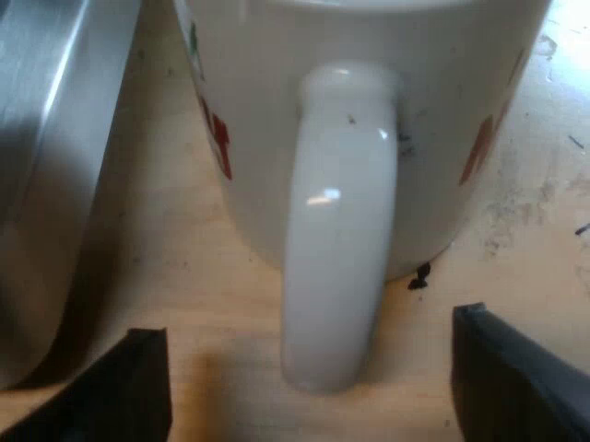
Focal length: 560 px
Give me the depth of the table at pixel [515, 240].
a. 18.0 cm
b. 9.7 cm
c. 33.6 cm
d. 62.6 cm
a. 18.0 cm

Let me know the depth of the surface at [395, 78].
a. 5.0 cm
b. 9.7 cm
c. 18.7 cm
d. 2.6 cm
b. 9.7 cm

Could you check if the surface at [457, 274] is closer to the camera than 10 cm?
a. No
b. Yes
a. No

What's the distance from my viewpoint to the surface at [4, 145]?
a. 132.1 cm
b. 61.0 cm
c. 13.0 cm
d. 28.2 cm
c. 13.0 cm

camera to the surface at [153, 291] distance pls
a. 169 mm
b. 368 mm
a. 169 mm

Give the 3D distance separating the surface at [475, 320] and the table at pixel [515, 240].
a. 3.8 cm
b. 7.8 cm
b. 7.8 cm

